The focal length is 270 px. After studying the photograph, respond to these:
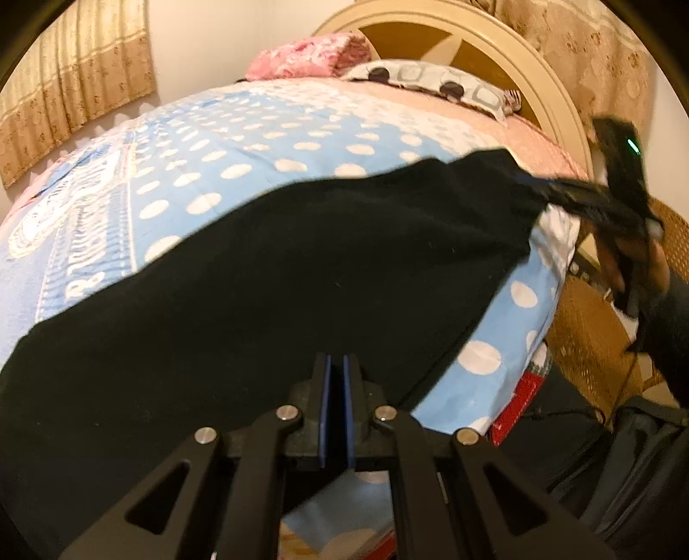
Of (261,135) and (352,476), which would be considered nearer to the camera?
(352,476)

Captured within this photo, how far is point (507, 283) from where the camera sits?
0.191 meters

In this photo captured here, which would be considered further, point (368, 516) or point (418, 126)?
point (418, 126)

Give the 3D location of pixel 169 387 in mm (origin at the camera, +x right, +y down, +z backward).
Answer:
(-81, 45, -104)

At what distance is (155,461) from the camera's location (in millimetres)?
81

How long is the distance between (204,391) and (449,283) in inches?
6.36

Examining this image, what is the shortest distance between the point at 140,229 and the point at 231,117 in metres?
0.357

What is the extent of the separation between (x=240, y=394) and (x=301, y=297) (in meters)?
0.061

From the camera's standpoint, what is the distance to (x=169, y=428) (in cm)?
9.2

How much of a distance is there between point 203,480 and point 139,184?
0.355 meters

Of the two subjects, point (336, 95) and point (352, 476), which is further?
point (336, 95)

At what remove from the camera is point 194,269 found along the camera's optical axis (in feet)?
0.446

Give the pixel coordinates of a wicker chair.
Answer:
(594, 328)

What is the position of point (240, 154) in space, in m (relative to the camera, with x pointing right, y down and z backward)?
(-0.114, -0.167, -0.268)

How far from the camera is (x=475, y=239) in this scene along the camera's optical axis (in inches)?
7.42

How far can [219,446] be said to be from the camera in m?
0.061

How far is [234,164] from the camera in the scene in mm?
251

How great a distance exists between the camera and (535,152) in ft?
1.421
